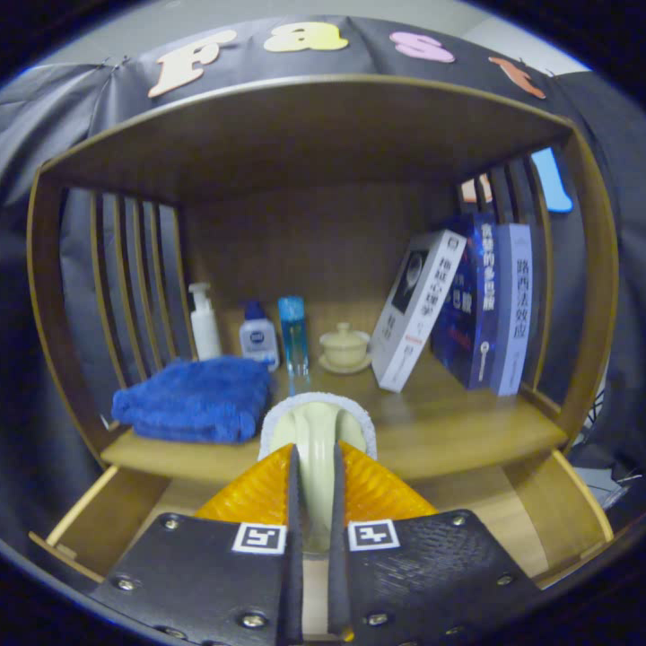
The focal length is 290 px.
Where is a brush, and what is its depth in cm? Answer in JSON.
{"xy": [317, 422], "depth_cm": 15.0}
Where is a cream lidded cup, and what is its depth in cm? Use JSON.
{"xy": [345, 345], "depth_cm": 44.7}
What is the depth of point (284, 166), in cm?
36.4
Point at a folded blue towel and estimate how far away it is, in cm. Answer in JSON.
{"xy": [196, 399], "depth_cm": 28.8}
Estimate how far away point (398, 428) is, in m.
0.307
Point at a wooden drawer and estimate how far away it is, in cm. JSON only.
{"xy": [116, 507], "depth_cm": 22.8}
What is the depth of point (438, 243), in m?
0.343
